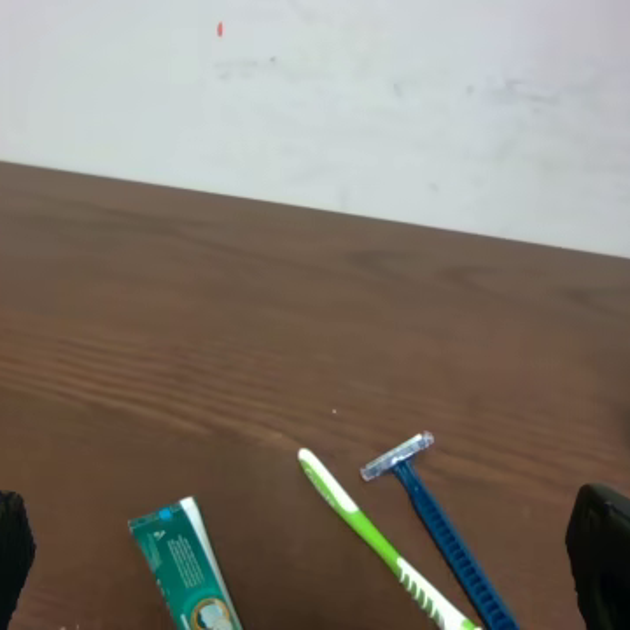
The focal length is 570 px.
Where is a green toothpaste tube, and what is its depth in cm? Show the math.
Location: (170, 534)
Edge pixels: (158, 585), (215, 562)
Size in the image = sqrt((215 - 158)^2 + (585 - 562)^2) = 61 px
Real size: about 2.6 cm
Depth = focal length * real size / size in the image = 570 * 2.6 / 61 = 24.3 cm
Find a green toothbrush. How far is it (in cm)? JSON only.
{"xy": [434, 604], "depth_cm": 24.5}
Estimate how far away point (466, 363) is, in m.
0.410
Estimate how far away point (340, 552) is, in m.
0.275
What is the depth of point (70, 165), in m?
0.647
